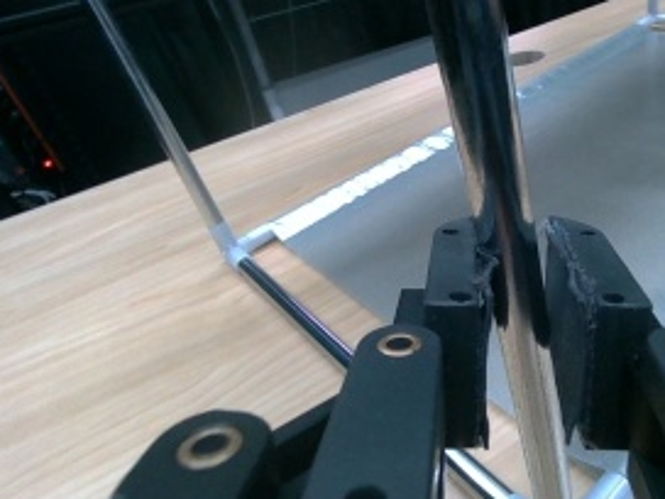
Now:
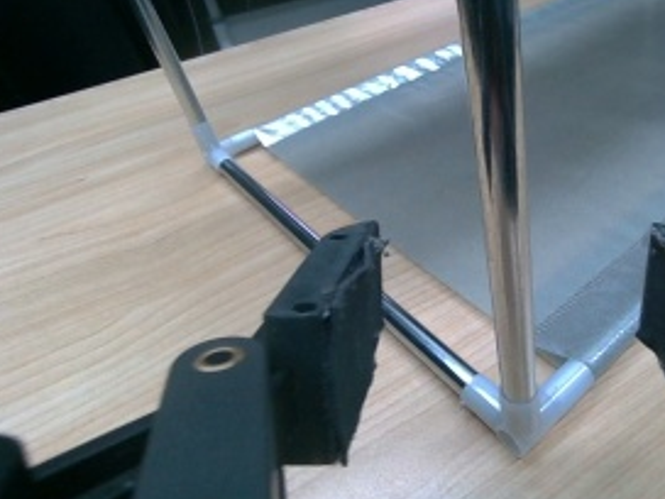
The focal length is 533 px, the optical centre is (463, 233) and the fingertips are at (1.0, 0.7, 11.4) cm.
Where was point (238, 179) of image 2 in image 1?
[257, 279]
